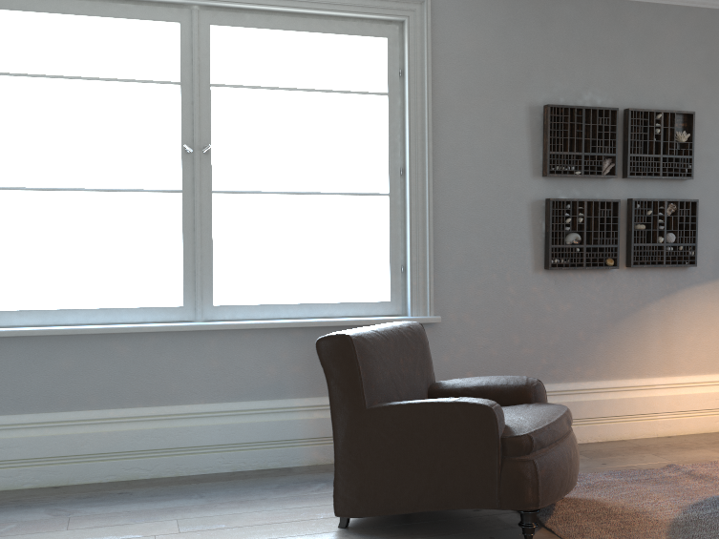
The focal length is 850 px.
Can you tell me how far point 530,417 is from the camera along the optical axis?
3.34 metres

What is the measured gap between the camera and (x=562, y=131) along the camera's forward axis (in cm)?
489

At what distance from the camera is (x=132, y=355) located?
4309 millimetres

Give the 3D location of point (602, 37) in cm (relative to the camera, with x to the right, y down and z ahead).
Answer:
(146, -139, 504)

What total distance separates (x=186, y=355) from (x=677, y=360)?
297cm

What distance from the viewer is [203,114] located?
4441mm

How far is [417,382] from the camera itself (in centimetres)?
377

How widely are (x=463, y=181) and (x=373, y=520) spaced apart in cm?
208

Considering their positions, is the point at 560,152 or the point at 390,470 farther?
the point at 560,152

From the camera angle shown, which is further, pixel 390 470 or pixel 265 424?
pixel 265 424

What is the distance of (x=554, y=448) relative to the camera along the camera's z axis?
323cm

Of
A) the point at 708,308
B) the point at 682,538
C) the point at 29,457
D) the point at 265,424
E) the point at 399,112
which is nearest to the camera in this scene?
the point at 682,538

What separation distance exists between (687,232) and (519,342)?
4.23ft

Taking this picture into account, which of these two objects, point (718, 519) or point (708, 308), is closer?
point (718, 519)

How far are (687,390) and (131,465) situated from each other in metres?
3.30

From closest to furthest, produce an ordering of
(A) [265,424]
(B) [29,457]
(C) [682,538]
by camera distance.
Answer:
(C) [682,538]
(B) [29,457]
(A) [265,424]

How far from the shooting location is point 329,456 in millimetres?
4544

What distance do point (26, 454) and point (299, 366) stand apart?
140 centimetres

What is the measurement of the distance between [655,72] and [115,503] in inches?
154

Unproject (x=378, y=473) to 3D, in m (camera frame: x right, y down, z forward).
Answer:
(0.08, 0.80, 3.30)

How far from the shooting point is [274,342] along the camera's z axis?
4504 millimetres

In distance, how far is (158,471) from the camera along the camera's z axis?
430 cm

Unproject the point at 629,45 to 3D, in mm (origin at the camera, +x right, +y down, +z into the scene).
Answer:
(1637, -1359, 5089)
